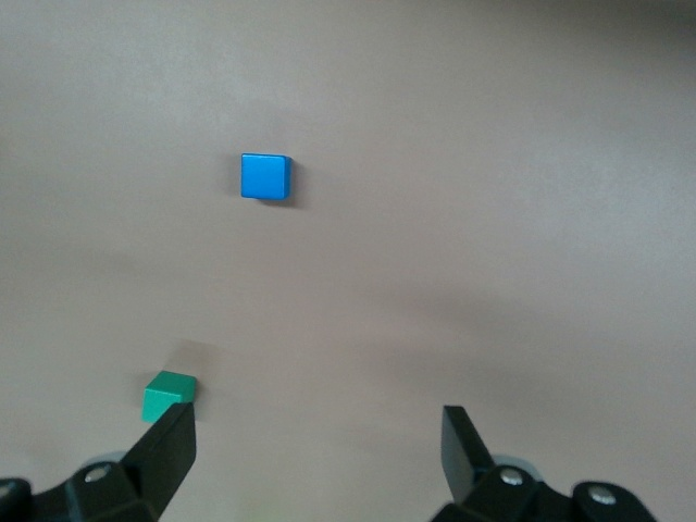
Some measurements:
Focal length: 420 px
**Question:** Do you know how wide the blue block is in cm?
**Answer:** 5.7

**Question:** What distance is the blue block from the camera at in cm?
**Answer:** 48.4

